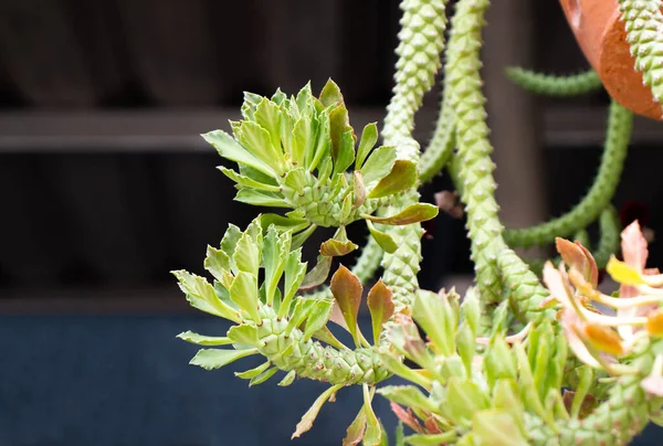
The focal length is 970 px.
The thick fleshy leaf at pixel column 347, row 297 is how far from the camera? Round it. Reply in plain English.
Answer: Along the camera's viewing axis, the thick fleshy leaf at pixel column 347, row 297 is 40 cm out.
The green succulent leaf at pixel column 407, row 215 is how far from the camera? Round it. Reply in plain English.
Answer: Along the camera's viewing axis, the green succulent leaf at pixel column 407, row 215 is 40 cm out.
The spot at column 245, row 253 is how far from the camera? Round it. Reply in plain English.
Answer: Along the camera's viewing axis, the spot at column 245, row 253 is 36 cm out.
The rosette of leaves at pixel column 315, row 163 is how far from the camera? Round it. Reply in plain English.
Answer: Along the camera's viewing axis, the rosette of leaves at pixel column 315, row 163 is 40 cm out.
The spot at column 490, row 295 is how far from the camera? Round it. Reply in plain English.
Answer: Along the camera's viewing axis, the spot at column 490, row 295 is 47 cm out.
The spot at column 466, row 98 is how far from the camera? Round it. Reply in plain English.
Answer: Along the camera's viewing axis, the spot at column 466, row 98 is 51 cm out.
